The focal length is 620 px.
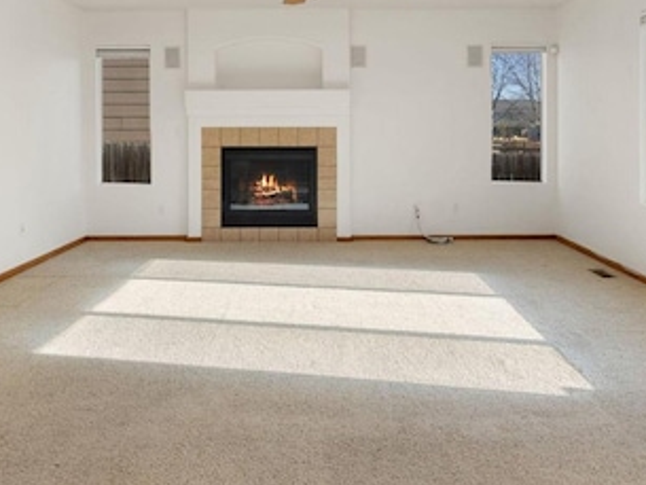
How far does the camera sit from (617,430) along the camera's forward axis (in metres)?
2.70

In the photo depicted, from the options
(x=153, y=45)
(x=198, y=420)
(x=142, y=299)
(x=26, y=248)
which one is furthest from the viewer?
(x=153, y=45)

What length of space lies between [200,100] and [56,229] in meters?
2.01

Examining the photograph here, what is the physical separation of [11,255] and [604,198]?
5376 millimetres

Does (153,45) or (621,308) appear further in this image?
(153,45)

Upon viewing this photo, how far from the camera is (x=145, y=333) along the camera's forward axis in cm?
397

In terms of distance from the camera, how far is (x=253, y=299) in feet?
15.5

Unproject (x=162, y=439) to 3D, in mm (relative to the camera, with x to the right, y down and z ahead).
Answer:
(-644, 765, 2629)

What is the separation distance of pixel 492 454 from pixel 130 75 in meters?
5.93

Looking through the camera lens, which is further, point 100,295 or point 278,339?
point 100,295

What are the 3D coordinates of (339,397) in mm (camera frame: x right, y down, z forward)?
(78, 695, 3033)

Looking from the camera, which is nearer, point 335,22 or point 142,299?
point 142,299

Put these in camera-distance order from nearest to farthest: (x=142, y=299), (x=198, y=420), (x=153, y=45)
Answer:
(x=198, y=420), (x=142, y=299), (x=153, y=45)

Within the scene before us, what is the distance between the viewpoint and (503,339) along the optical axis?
3837 millimetres

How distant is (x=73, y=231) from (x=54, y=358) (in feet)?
11.7

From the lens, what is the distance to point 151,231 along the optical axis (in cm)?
716

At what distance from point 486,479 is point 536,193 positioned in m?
5.37

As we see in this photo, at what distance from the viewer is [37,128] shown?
5.78 m

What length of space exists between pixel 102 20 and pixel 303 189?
9.74ft

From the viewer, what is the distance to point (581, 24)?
611 centimetres

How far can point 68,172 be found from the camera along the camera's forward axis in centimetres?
662

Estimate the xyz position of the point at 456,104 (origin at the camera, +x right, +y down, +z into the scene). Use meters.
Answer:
(1.53, -1.60, 7.00)

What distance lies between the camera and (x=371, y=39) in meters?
6.82
